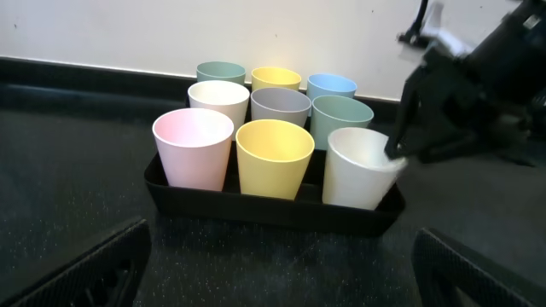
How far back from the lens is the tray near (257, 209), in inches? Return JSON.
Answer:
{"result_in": 11.1}
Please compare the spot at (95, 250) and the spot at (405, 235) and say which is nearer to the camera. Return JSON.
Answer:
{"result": "spot at (95, 250)"}
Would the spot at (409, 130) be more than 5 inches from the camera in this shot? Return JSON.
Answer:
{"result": true}
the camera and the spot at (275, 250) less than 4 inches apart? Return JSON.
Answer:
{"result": false}
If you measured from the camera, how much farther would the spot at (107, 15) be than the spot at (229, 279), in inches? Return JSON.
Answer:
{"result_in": 8.2}
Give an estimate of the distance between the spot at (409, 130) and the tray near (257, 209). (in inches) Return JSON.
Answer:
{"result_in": 6.3}
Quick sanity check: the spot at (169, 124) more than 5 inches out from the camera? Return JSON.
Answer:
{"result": true}
